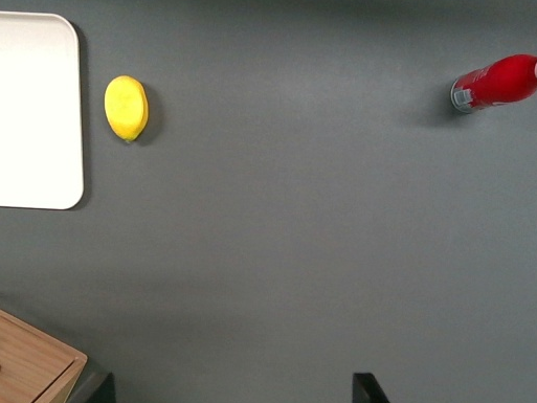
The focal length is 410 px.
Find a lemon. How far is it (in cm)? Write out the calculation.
Position in the image: (126, 103)
Opposite edges: (126, 75), (126, 140)
Span in pixels = 140 − 75 = 65 px
Physical span ≈ 8.6 cm
Depth = focal length × physical span / span in pixels = 410 × 8.6 / 65 = 54.2 cm
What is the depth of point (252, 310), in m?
0.644
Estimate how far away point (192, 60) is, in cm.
57.1
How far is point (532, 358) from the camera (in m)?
0.660
